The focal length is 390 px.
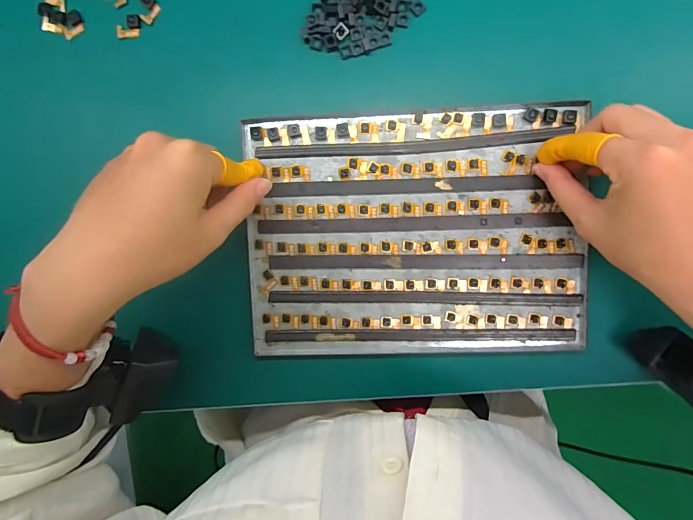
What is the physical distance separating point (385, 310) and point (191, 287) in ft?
0.498

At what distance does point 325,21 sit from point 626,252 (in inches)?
9.72

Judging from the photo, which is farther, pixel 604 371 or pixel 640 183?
pixel 604 371

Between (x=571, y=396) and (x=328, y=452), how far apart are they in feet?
1.369

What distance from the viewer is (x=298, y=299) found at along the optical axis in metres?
0.304

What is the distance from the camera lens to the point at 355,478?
0.232 meters

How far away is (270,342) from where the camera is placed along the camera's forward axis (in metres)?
0.310

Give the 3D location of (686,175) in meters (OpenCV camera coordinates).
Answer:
(0.170, -0.042, 0.195)

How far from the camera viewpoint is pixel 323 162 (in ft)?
0.967

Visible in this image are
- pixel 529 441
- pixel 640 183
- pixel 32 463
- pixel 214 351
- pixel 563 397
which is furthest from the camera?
pixel 563 397

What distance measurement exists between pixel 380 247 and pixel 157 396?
0.196 metres

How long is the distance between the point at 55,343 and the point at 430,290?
0.233 m

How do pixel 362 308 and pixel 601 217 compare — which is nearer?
pixel 601 217

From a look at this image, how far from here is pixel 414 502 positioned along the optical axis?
0.202 meters

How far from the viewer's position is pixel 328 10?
28.2 centimetres

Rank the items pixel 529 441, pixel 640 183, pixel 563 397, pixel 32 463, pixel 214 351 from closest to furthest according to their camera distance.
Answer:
pixel 640 183
pixel 32 463
pixel 529 441
pixel 214 351
pixel 563 397

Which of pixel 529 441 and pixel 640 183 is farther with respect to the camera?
pixel 529 441

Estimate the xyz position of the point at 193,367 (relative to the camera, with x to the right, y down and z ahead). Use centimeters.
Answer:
(-12.0, 8.4, 30.7)

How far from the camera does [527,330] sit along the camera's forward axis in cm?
29.6

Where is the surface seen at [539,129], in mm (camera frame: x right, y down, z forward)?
(139, -94, 282)

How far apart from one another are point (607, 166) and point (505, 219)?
0.261ft

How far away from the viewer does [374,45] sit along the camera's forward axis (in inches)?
11.09

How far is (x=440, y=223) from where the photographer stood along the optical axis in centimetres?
29.3
